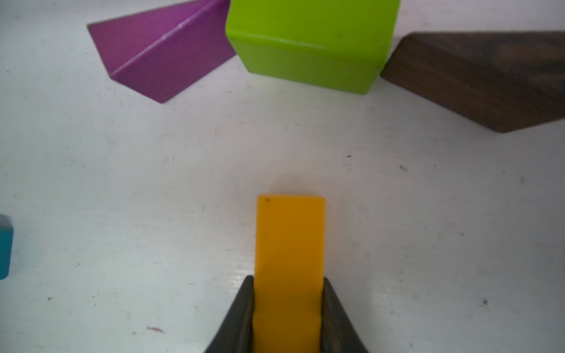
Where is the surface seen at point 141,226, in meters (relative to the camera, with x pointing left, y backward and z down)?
(0.080, -0.110, 0.026)

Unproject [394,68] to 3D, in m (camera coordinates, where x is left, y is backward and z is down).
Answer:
(-0.048, -0.087, -0.043)

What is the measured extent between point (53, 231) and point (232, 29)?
149mm

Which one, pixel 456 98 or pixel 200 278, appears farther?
pixel 200 278

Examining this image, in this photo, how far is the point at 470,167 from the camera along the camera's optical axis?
90 mm

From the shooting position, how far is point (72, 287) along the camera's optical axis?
11.4cm

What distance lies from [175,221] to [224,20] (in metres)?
0.096

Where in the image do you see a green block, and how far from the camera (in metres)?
[308, 39], 0.074 metres

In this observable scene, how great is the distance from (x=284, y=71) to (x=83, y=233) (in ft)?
0.463

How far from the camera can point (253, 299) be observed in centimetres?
8.1

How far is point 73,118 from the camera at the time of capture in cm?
11.7

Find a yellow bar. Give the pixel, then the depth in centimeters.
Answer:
(290,239), 7.9 centimeters

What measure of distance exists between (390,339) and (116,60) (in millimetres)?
173

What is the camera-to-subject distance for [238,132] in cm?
10.4

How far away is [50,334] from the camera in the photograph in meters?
0.116

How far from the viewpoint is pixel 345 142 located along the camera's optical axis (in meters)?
0.098

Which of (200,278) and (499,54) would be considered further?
(200,278)

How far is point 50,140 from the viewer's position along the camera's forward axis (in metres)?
0.118
